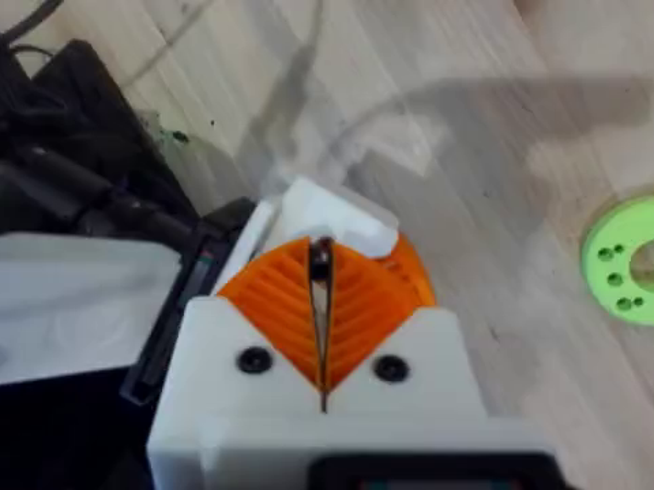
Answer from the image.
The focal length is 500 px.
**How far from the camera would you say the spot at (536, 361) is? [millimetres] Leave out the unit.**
397

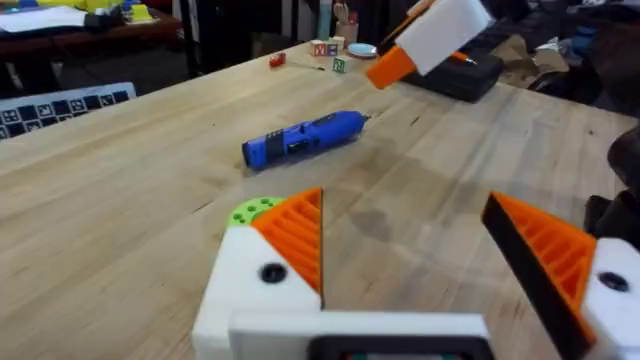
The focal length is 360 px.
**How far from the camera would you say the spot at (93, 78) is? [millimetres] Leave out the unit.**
2757

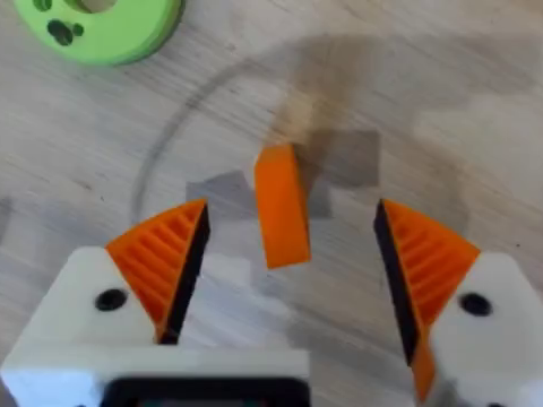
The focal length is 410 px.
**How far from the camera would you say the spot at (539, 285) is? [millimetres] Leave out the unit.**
274

